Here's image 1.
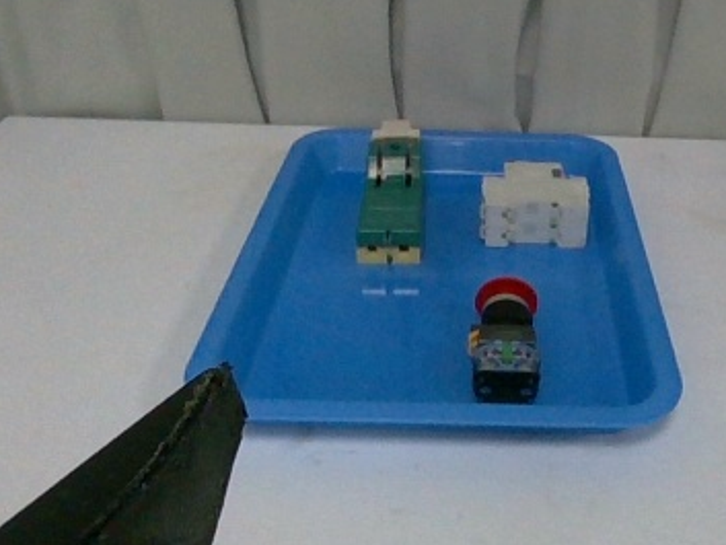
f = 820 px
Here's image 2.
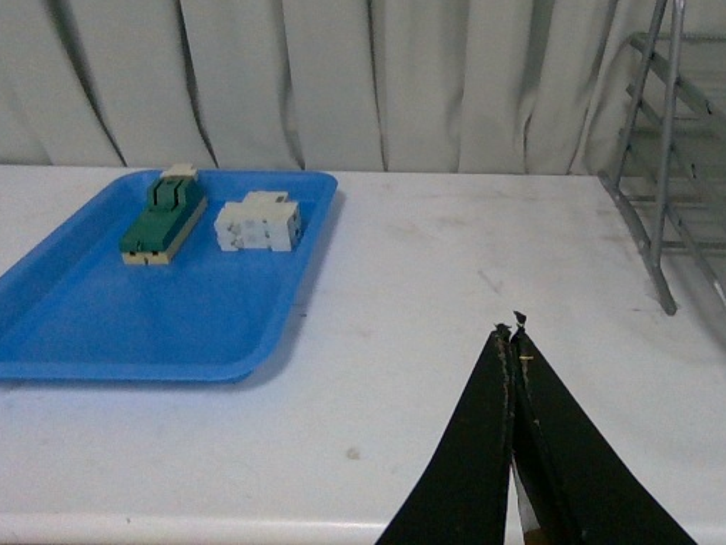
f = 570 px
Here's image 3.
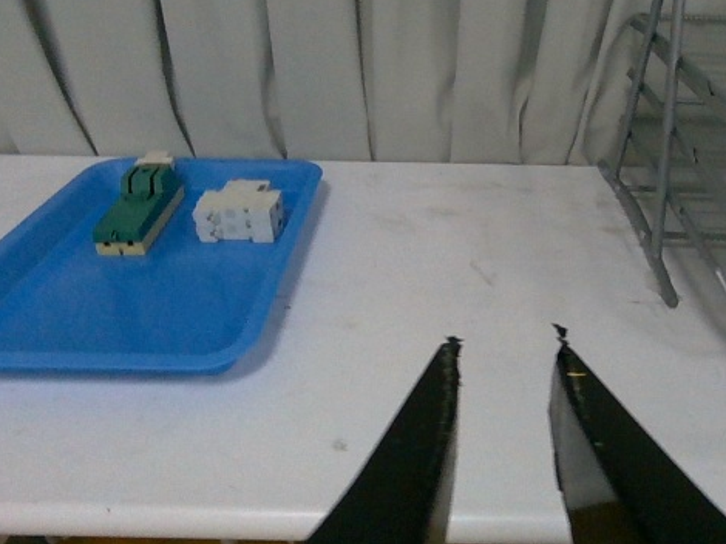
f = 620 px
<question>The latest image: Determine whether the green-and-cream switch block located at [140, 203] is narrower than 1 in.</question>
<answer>Nope</answer>
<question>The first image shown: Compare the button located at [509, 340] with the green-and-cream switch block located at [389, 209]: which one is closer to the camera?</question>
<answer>The button</answer>
